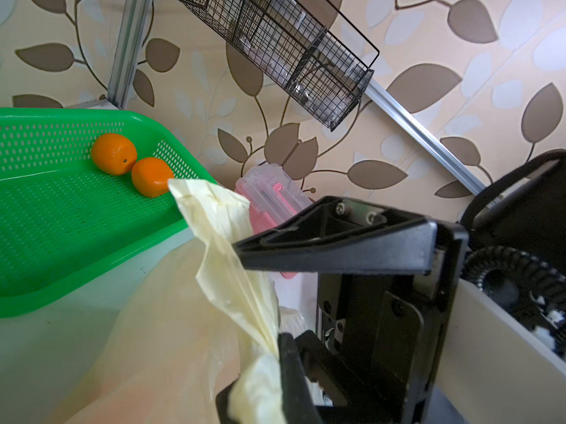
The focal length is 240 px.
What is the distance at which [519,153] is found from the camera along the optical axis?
1.863 feet

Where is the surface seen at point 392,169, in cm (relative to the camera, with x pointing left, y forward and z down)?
(-29.0, 63.9, -10.7)

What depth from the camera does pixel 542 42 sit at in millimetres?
473

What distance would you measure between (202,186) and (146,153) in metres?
0.481

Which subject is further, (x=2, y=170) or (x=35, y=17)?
(x=35, y=17)

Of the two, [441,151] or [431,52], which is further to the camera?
[441,151]

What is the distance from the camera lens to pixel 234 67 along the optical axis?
58.3 centimetres

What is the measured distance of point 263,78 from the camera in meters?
0.585

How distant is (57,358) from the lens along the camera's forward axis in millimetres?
274

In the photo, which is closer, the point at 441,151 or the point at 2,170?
the point at 2,170

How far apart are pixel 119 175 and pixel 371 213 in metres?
0.512

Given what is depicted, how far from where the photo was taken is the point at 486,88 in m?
0.520

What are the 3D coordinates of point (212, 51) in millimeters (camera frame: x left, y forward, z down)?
(173, 573, -369)

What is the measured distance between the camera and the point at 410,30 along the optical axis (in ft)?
1.615

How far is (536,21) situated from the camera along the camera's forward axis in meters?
0.459

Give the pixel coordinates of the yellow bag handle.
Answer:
(220,221)

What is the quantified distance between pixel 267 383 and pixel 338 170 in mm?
635

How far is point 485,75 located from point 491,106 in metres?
0.066
